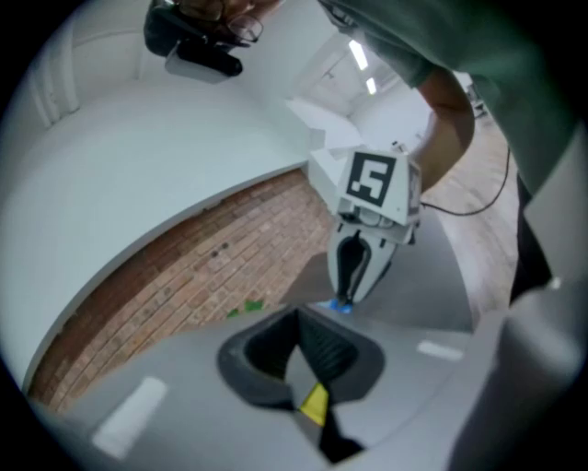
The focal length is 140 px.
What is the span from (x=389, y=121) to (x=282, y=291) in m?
5.571

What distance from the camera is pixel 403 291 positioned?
304mm

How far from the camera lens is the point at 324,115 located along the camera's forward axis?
2225 millimetres

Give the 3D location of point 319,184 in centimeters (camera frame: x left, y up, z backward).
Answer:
(-24.0, 47.3, -123.3)

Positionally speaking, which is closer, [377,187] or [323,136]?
[377,187]

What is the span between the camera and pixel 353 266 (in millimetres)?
203

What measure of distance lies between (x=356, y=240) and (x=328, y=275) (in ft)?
1.617

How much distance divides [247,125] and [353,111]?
5018 mm

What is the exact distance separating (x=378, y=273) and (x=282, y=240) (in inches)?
29.62

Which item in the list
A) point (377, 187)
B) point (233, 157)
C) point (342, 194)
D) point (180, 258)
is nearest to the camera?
point (377, 187)

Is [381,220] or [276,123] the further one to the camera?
[276,123]

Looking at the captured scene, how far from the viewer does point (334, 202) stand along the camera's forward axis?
1251mm

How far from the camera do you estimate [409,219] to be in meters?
0.110

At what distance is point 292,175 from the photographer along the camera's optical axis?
114.5 centimetres

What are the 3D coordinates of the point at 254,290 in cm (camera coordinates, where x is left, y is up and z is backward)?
(20.4, -28.5, -66.9)

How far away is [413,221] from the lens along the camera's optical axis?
12.0cm

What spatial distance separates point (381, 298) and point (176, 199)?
32.24 inches

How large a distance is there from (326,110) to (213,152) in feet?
11.147

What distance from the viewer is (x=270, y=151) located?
0.910m

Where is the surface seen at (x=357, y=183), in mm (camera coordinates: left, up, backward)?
(-69, 57, -138)

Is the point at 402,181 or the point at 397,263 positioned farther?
the point at 397,263

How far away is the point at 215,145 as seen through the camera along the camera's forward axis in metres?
0.658

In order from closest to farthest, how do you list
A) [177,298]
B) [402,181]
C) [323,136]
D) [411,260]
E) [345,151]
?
[402,181], [411,260], [177,298], [323,136], [345,151]
